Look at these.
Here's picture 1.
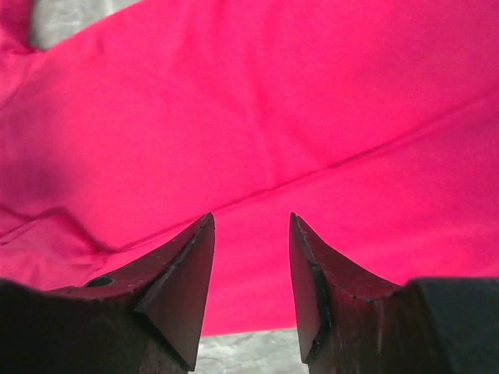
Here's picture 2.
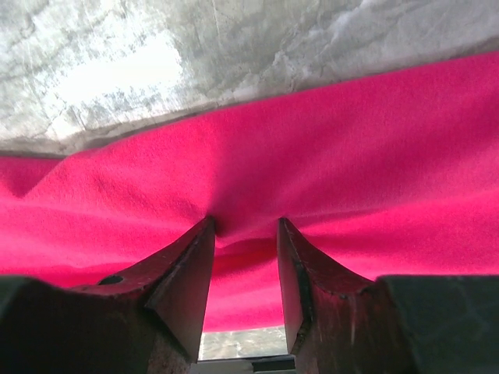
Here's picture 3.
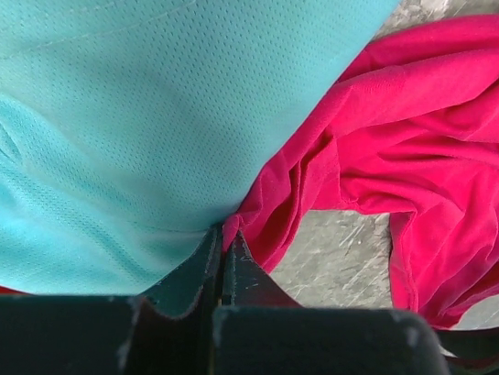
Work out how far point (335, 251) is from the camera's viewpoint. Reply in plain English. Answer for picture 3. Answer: Depth: 33.6 cm.
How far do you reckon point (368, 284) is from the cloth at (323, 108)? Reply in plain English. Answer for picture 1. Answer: approx 18.9 cm
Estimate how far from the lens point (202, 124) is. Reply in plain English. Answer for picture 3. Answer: 12.0 cm or so.
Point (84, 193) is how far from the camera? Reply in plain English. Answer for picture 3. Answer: Somewhere near 13.8 cm.
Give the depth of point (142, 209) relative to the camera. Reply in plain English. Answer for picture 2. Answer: Maybe 14.1 cm.
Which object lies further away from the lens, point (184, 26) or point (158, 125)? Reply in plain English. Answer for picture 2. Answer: Point (158, 125) lies farther out.
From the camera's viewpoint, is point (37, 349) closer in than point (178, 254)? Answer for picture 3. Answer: Yes
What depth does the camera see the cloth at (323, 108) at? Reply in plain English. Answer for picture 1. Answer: Maybe 24.2 cm.
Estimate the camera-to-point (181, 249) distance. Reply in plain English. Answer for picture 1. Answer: About 10.3 cm.
